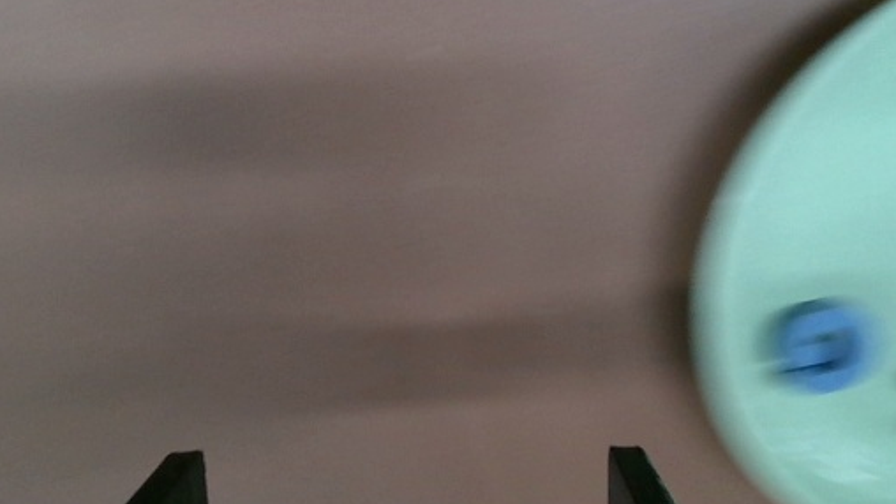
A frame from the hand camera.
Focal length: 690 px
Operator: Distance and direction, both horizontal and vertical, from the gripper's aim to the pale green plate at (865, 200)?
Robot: Right by 142 mm, then up by 57 mm
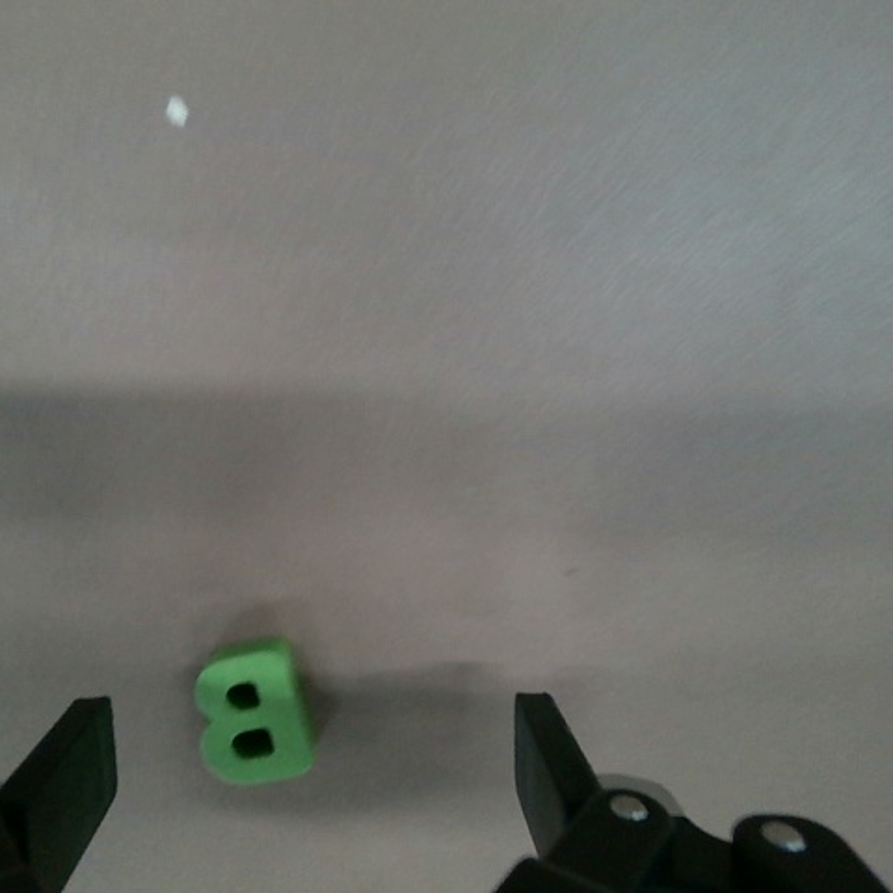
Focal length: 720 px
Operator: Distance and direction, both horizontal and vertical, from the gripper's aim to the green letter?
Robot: Left by 14 mm, then down by 8 mm
